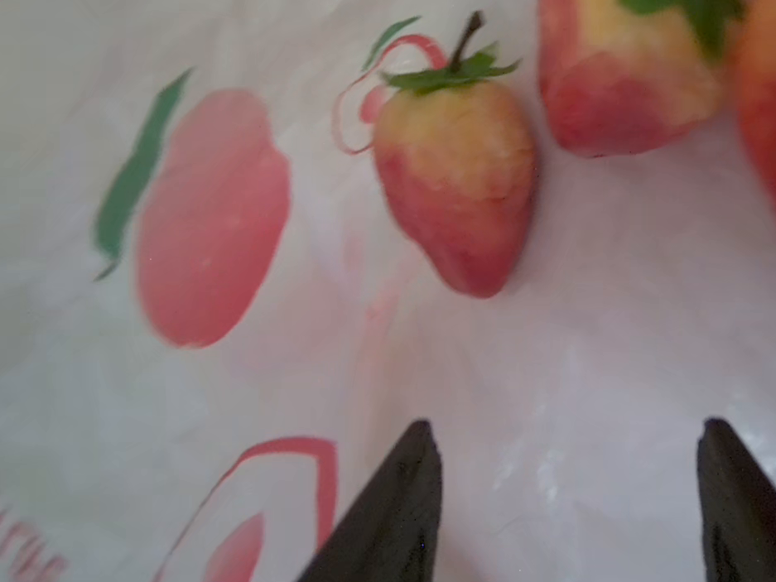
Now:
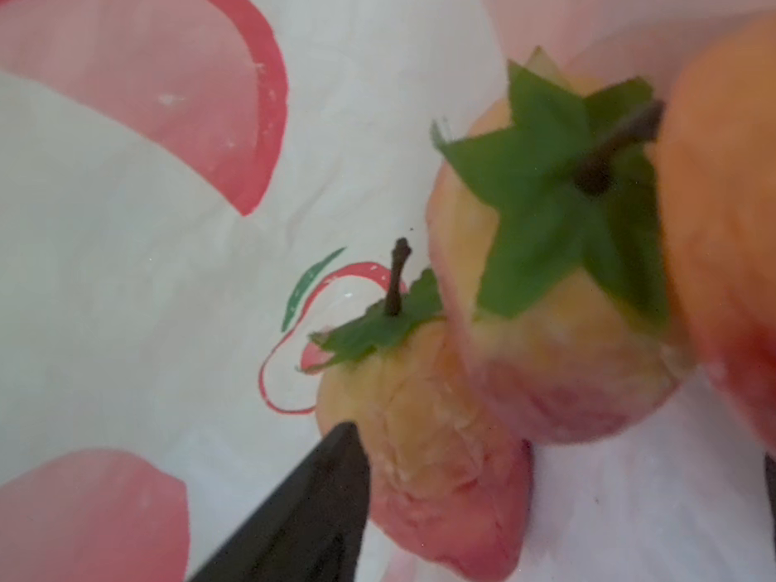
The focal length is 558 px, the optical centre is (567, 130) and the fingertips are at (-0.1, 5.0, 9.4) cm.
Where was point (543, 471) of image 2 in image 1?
[541, 222]
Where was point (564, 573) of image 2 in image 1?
[540, 292]
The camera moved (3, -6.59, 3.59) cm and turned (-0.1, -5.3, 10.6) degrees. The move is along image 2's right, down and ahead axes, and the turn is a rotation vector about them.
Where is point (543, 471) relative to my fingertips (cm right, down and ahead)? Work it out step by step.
Match in image 1: (541, 222)
Lens distortion: small
With the camera's turn undone = (541, 222) rotated by (0.1, 5.3, -10.6) degrees = (610, 220)
Shift in y = 220 - 471 = -251 px
Pixels from centre = 220 - 130 = 90 px
Depth = (focal length * move down - pixels from centre * move ahead) / shift = (558 * (-6.59) - 90 * 3.59) / (-251) = (-3677.22 - 323.1) / (-251) = -4000.32 / (-251) = 15.9 cm
Right of the camera ~ -0.7 cm
Down from the camera ~ 9.1 cm
Offset = (right, down, depth) - fingertips = (-0.7, 9.1, 15.9) - (-0.1, 5.0, 9.4) = (-0.6, 4.1, 6.5) cm
Is that point where the fingertips would close? no
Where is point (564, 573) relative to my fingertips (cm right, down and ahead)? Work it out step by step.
Match in image 1: (540, 292)
Lens distortion: small
With the camera's turn undone = (540, 292) rotated by (0.1, 5.3, -10.6) degrees = (622, 289)
Shift in y = 289 - 573 = -284 px
Pixels from centre = 289 - 130 = 159 px
Depth = (focal length * move down - pixels from centre * move ahead) / shift = (558 * (-6.59) - 159 * 3.59) / (-284) = (-3677.22 - 570.81) / (-284) = -4248.03 / (-284) = 15.0 cm
Right of the camera ~ -0.1 cm
Down from the camera ~ 11.2 cm
Offset = (right, down, depth) - fingertips = (-0.1, 11.2, 15.0) - (-0.1, 5.0, 9.4) = (0.0, 6.2, 5.6) cm
Is that point where the fingertips would close? no
